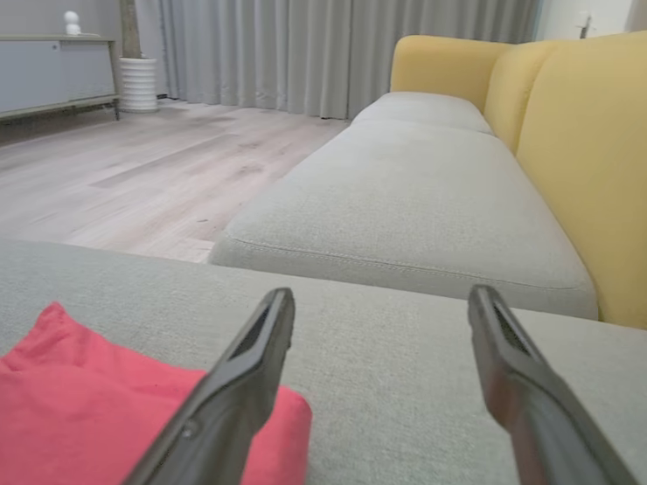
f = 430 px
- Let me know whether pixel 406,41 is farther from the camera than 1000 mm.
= yes
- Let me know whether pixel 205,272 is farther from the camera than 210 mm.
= yes
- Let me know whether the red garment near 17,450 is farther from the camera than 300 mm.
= no
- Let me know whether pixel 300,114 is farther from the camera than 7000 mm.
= no
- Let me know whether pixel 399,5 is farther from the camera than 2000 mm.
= yes
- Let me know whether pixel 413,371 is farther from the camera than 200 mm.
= yes
